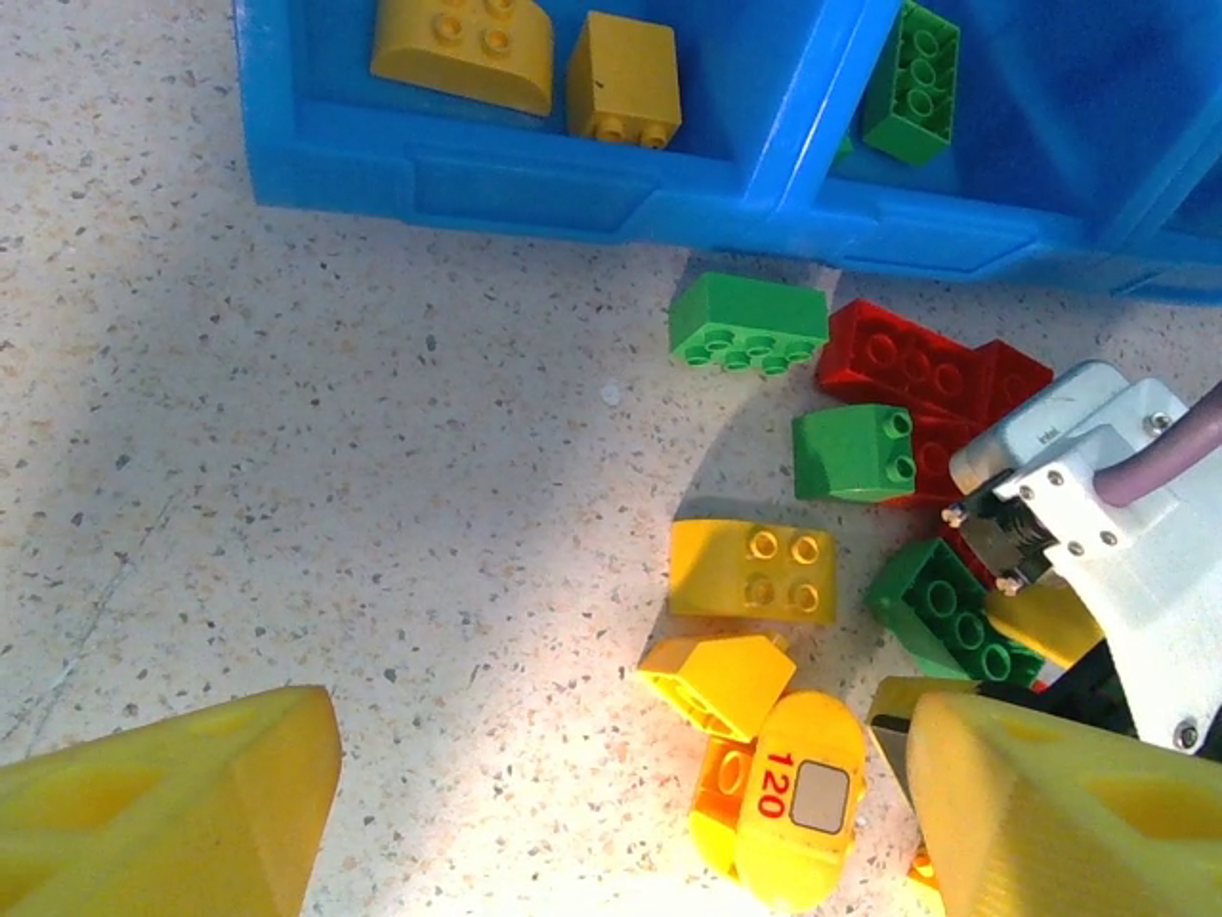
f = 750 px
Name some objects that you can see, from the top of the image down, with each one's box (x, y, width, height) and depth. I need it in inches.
1. yellow toy block: [370, 0, 184, 117], 9.8 in
2. green toy block: [861, 0, 99, 166], 12.2 in
3. blue plastic bin: [235, 0, 987, 302], 11.2 in
4. yellow toy block: [567, 11, 115, 138], 9.8 in
5. green toy block: [670, 273, 159, 101], 9.8 in
6. red toy block: [815, 300, 172, 120], 11.2 in
7. green toy block: [792, 405, 123, 97], 10.3 in
8. yellow toy block: [670, 520, 166, 103], 9.6 in
9. yellow toy block: [985, 586, 119, 83], 9.5 in
10. yellow toy block: [638, 634, 158, 107], 8.7 in
11. yellow toy block: [689, 692, 176, 221], 8.5 in

